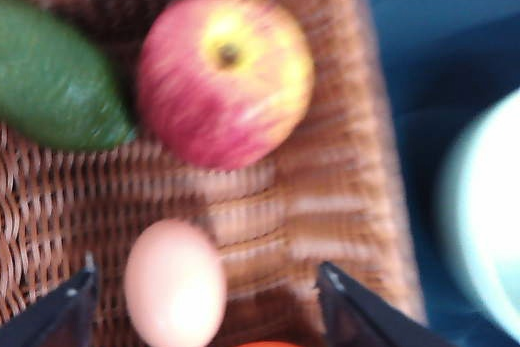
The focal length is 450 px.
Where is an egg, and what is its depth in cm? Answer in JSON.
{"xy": [174, 274], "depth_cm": 19.0}
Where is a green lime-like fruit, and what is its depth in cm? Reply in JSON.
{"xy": [23, 64], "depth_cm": 17.2}
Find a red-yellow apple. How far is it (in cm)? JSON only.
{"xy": [225, 71], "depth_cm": 16.7}
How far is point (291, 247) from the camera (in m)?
0.23
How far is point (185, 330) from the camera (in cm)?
18.9
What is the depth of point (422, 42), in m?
0.26
